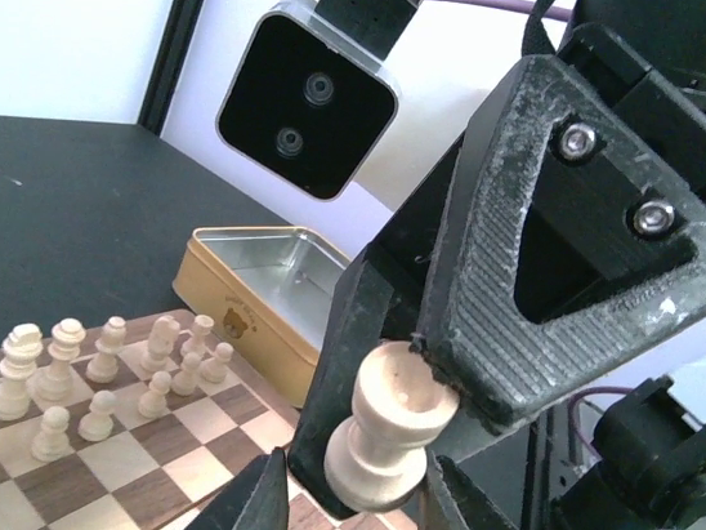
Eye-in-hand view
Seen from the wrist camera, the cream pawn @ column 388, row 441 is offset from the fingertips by 0.4 centimetres to the right.
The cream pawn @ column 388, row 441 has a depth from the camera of 6.5 centimetres.
